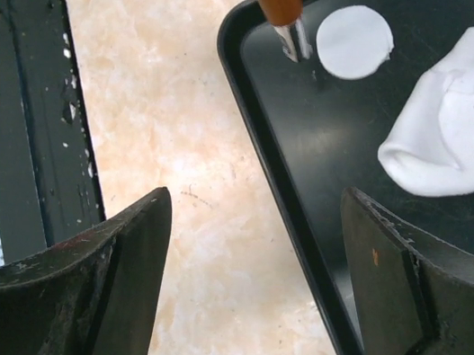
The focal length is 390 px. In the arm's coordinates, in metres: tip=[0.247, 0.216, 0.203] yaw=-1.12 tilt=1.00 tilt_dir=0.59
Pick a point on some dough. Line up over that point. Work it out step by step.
Dough: at (355, 40)
Where the gripper would land: (305, 193)
Error right in the image ≈ 0.044 m
Error up in the image ≈ 0.131 m
Image right, in the arm's axes = (cos(yaw), sin(yaw)) = (cos(-1.12), sin(-1.12)) = (0.436, -0.900)
Image up, in the arm's axes = (-sin(yaw), cos(yaw)) = (0.900, 0.436)
Move = error right × image right + error up × image up = 0.044 × (0.436, -0.900) + 0.131 × (0.900, 0.436) = (0.137, 0.018) m
New position = tip + move = (0.247, 0.216) + (0.137, 0.018) = (0.384, 0.234) m
Length of the move = √(0.137² + 0.018²) = 0.138 m
Lined up to begin with (within 0.02 m)? 0.138 ≥ 0.02, so no
